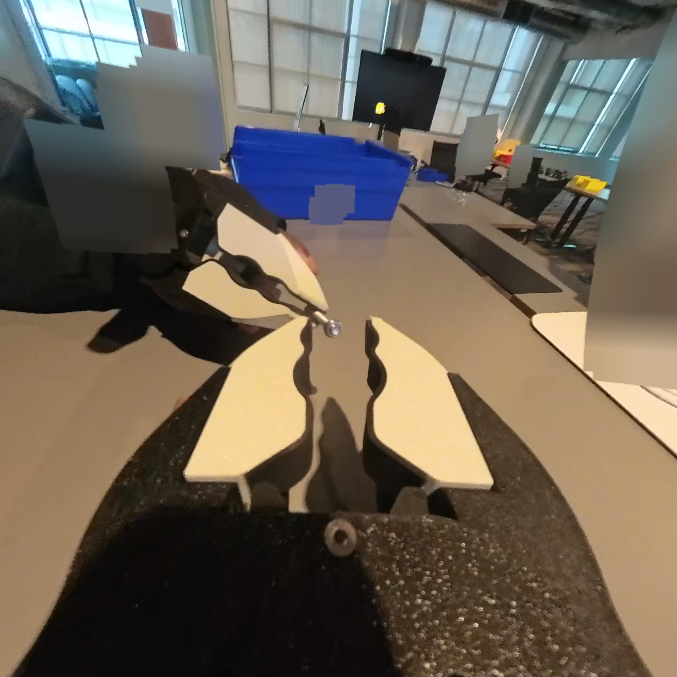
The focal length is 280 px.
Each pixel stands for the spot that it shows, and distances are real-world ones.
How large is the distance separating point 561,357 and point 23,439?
0.444m

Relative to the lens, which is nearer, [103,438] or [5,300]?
[103,438]

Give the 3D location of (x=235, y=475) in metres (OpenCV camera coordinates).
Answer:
(-0.022, 0.030, 0.062)

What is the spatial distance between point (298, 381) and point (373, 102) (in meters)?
5.546

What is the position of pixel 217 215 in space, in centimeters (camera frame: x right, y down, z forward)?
(-7.9, -8.0, 18.4)

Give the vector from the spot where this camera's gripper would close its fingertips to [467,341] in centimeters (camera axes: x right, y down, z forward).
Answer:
(13.6, 1.4, 15.5)

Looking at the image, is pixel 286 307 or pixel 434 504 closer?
pixel 434 504

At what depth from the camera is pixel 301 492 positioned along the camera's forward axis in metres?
0.169

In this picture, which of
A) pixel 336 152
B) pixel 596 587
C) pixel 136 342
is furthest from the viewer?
pixel 336 152

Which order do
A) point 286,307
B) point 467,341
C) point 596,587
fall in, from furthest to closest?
point 467,341, point 286,307, point 596,587

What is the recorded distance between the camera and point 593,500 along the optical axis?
0.187m

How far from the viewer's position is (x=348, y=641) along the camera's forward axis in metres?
0.038

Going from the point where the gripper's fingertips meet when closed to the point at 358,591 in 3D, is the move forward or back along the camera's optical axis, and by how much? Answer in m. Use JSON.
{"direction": "back", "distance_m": 0.100}

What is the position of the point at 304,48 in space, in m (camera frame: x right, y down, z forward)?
(-0.562, -4.798, 4.693)

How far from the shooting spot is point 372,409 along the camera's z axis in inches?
3.06

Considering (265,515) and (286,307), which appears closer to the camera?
(265,515)

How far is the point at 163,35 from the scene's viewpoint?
198.9cm

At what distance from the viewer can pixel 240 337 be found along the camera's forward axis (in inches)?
10.22

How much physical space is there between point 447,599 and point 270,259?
0.563 feet

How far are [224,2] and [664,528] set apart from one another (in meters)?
6.352

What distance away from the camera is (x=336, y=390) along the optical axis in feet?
0.752

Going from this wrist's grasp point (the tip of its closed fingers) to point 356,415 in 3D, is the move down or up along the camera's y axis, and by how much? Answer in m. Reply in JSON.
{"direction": "down", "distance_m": 0.069}

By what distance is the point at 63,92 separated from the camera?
3.019 metres

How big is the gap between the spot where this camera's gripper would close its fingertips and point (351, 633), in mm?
116

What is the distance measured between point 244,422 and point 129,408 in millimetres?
172

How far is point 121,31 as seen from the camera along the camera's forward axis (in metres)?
3.506
